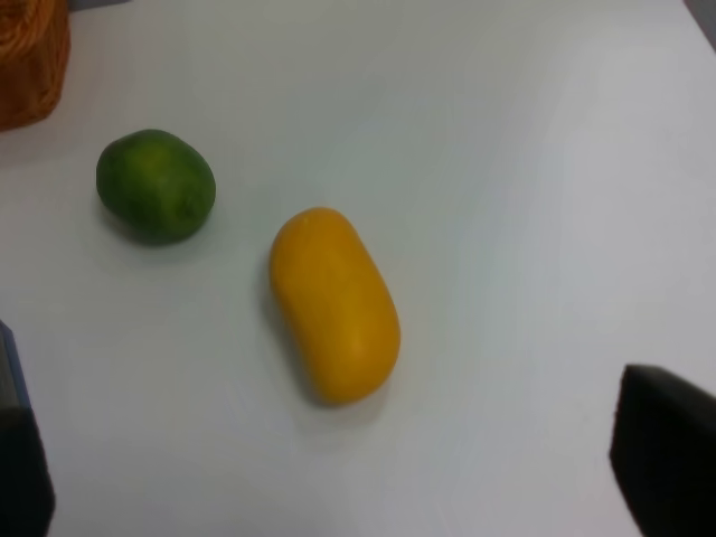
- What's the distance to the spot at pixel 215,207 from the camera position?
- Close to 36.0 cm.
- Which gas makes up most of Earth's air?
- Nitrogen
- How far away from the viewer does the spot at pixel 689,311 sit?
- The camera is 35.0 cm from the spot at pixel 689,311.
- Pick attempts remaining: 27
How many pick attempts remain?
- 27 pick attempts
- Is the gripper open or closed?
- Open
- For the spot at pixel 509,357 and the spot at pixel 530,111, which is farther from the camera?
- The farther one is the spot at pixel 530,111.
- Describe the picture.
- A yellow-orange oblong object and a rounded green one lie on a white surface, with part of a brown woven basket in the top-left corner and dark gripper fingers at the lower edges.
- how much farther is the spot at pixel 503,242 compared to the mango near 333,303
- About 7.4 cm further away.
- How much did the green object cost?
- Can't tell from the photo
